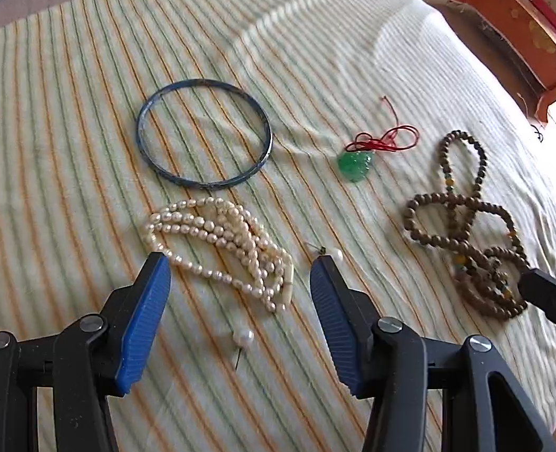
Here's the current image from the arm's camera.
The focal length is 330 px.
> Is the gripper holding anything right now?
No, its fingers are open and nothing is held between them.
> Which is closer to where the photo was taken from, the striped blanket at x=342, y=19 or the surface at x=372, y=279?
The surface at x=372, y=279 sits closer.
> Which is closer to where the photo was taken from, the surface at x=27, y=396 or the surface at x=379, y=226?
The surface at x=27, y=396 sits closer.
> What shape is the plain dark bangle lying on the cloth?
A round ring
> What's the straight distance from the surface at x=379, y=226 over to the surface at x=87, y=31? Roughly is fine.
I'd say 22 cm.
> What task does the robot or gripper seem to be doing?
Picking up small jewelry items
